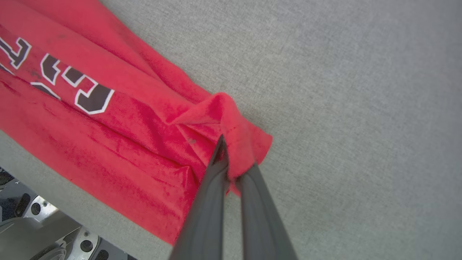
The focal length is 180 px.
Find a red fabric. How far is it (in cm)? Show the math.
Position in the image: (130, 151)
Endpoints: (63, 175), (153, 50)
Size in pixels = √((153 - 63)² + (175 - 50)²) = 154 px
True size ≈ 15.0 cm
Distance = focal length · true size / size in pixels = 180 · 15.0 / 154 = 17.5 cm
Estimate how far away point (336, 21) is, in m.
0.171
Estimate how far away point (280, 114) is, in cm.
16.4
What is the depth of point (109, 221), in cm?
17.5
